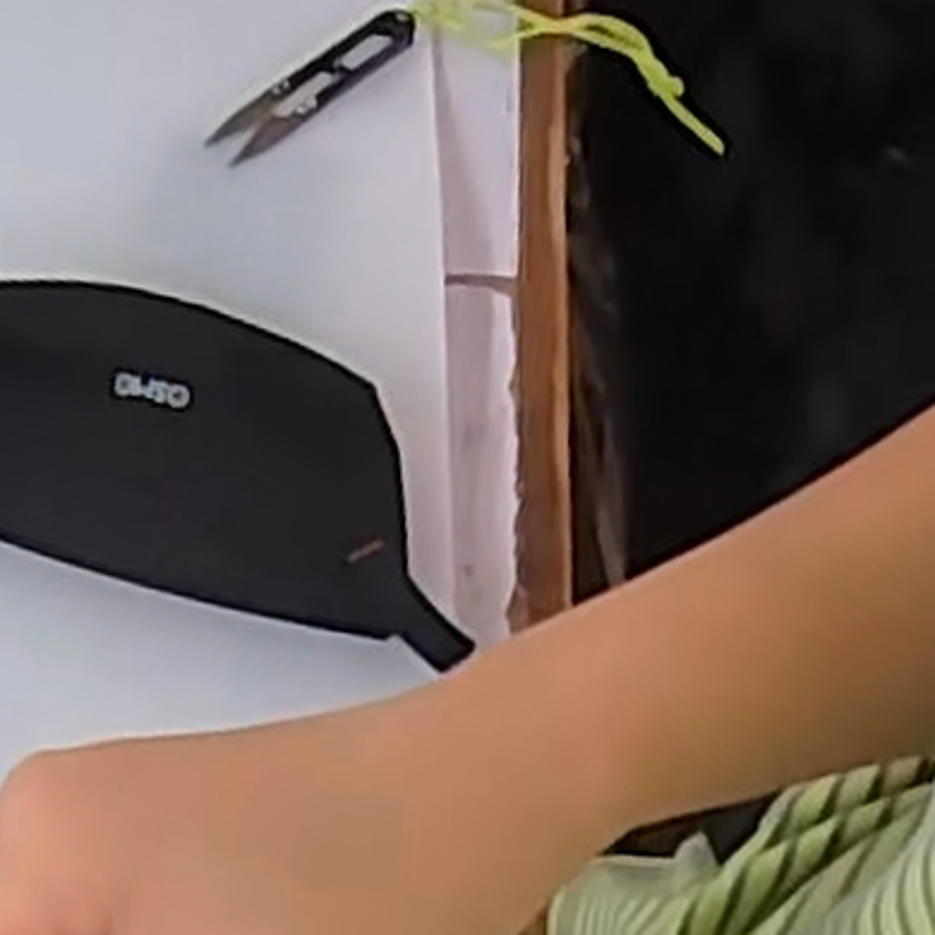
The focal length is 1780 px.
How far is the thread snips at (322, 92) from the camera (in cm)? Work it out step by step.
Endpoints: (216, 150), (414, 9)
Actual span ≈ 9.6 cm
Span in the image = √((414 − 216)² + (150 − 9)²) = 243 px
Distance from the camera = focal length × actual span ÷ span in the image = 1780 × 9.6 ÷ 243 = 70.3 cm
